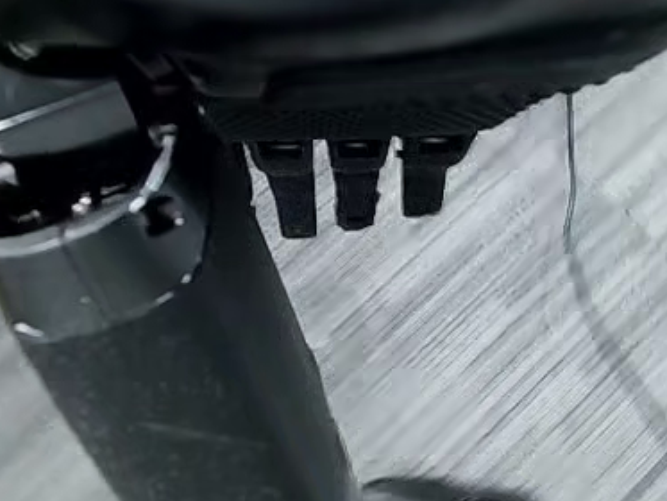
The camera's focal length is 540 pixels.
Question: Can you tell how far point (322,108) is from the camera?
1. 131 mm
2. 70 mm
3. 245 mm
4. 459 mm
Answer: 2

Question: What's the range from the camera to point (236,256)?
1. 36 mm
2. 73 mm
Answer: 2

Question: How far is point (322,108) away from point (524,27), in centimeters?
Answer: 2.6 cm

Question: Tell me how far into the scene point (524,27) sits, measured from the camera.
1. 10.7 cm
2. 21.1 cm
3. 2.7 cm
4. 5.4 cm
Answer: 4

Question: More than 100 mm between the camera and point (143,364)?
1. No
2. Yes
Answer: 1

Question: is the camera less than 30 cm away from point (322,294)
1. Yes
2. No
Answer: 2

